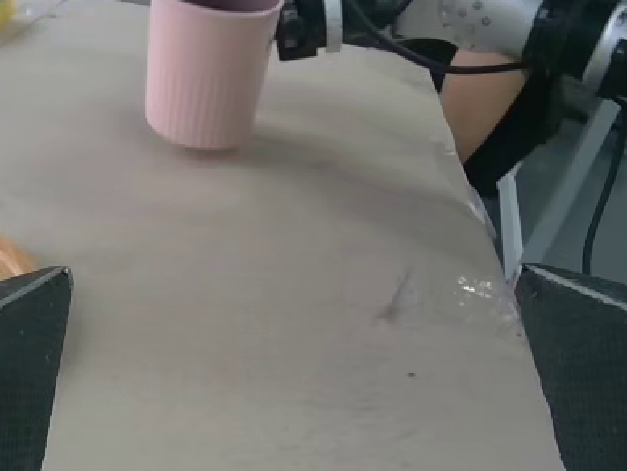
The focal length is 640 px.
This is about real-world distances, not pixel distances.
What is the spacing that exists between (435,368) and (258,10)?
26.5 centimetres

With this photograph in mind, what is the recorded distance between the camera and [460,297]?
1.172 feet

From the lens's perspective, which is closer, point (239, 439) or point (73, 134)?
point (239, 439)

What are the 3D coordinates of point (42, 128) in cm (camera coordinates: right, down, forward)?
(-18.4, -7.3, 41.6)

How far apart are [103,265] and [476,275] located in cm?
20.9

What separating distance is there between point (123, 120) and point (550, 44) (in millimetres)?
285

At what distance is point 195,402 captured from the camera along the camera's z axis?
0.255 metres

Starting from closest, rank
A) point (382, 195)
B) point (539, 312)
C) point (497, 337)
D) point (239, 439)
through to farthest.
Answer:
1. point (539, 312)
2. point (239, 439)
3. point (497, 337)
4. point (382, 195)

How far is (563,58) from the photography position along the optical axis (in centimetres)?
41.0

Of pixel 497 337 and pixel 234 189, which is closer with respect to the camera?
pixel 497 337

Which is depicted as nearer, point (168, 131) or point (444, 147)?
point (168, 131)

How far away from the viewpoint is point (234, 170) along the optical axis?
16.49 inches

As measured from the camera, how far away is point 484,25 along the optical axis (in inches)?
16.58

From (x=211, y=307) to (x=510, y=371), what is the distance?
0.480 feet

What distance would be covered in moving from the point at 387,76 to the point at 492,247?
0.954 feet

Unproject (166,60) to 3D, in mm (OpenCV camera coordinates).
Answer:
(-94, -112, 400)

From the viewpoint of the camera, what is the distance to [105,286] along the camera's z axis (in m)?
0.299

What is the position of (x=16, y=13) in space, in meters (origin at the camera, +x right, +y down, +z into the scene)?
(-0.290, -0.219, 0.596)

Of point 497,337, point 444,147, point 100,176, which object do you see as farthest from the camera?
point 444,147

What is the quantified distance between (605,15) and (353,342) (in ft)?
0.817

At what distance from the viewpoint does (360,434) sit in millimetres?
262

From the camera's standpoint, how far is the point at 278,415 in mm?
260

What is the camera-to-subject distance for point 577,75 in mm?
410
